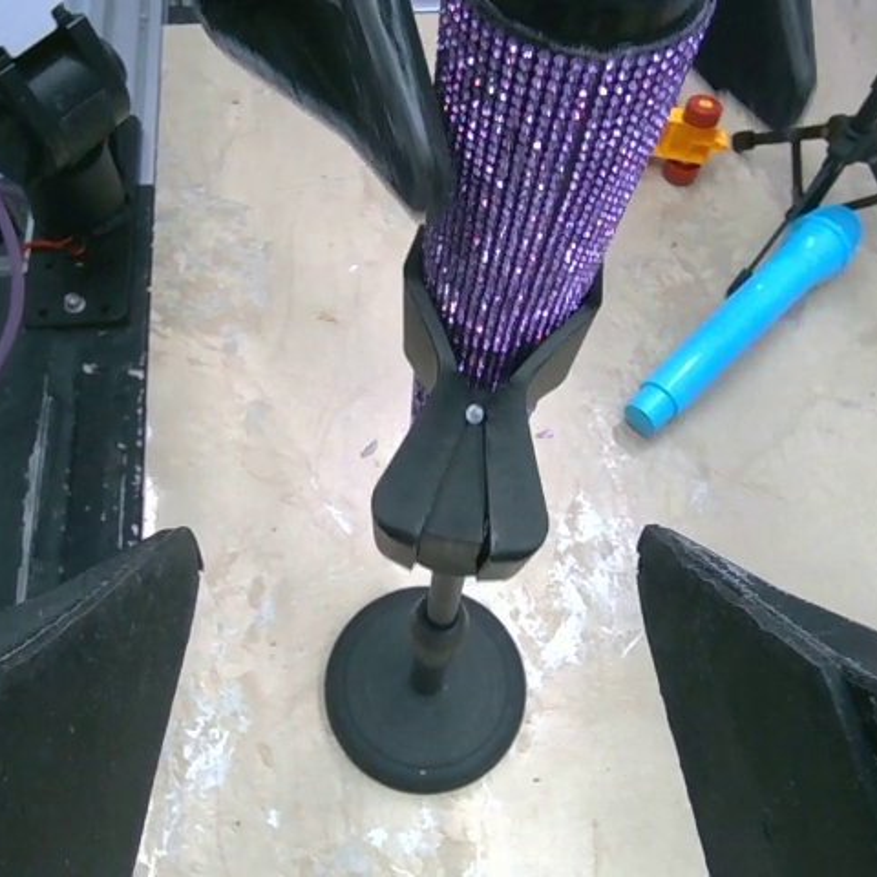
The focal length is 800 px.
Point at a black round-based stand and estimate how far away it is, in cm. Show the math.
Position in the image: (399, 711)
Opposite edges: (392, 592), (458, 788)
Apparent span = √((458 − 392)² + (788 − 592)²) = 207 px
Physical span ≈ 10.8 cm
Depth = focal length × physical span / apparent span = 800 × 10.8 / 207 = 41.7 cm
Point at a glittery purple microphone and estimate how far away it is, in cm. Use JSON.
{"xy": [554, 108], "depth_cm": 12.8}
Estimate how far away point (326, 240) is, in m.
0.58
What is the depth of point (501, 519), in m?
0.17
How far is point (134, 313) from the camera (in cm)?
54.3
